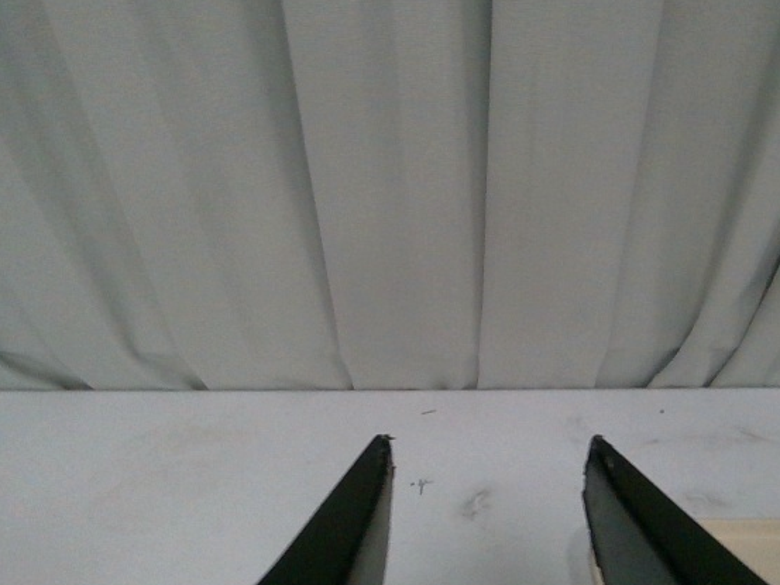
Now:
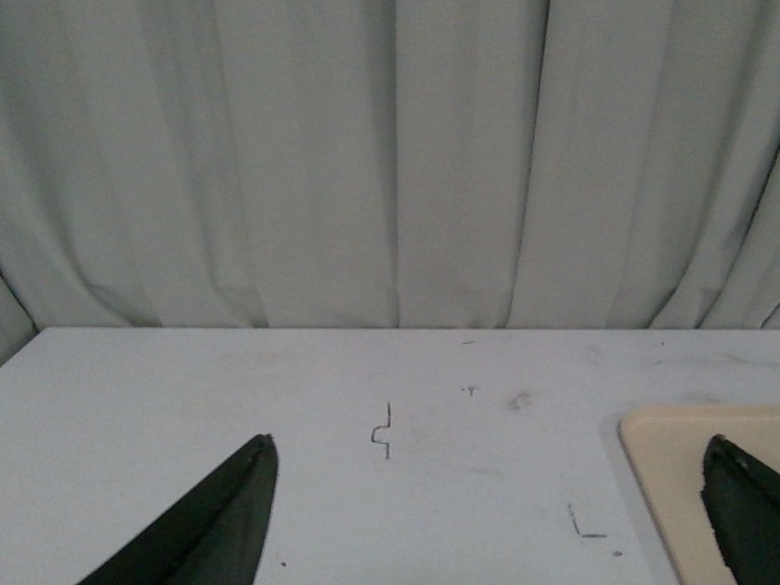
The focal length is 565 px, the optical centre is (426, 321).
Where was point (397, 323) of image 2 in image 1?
[350, 385]
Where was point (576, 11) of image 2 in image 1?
[523, 30]
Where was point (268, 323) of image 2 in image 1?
[206, 385]
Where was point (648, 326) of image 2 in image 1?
[646, 385]
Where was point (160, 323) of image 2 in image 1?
[89, 386]
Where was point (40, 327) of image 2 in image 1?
out of view
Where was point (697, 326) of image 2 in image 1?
[707, 384]
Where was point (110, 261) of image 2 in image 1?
[14, 330]
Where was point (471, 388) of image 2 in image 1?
[422, 482]
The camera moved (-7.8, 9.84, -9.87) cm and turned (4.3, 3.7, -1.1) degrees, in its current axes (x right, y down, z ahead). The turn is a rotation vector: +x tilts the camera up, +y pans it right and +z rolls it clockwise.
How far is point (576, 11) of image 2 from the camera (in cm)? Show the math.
In image 1: (523, 30)
Lens distortion: small
Without the rotation = (523, 30) rotated by (-4.3, -3.7, 1.1) degrees = (488, 86)
Shift in x = 488 − 576 = -88 px
Pixels from centre = 488 − 426 = 62 px
Depth = (focal length × move right − pixels from centre × move ahead) ÷ shift = (565 × (-7.8) − 62 × (-9.87)) ÷ (-88) = (-4407 − (-611.94)) ÷ (-88) = -3795.06 ÷ (-88) = 43.1 cm
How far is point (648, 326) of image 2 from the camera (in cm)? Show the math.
In image 1: (646, 385)
Lens distortion: small
Without the rotation = (646, 385) rotated by (-4.3, -3.7, 1.1) degrees = (606, 430)
Shift in y = 430 − 326 = 104 px
Pixels from centre = 430 − 321 = 109 px
Depth = (focal length × move down − pixels from centre × move ahead) ÷ shift = (565 × 9.84 − 109 × (-9.87)) ÷ 104 = (5559.6 − (-1075.83)) ÷ 104 = 6635.43 ÷ 104 = 63.8 cm
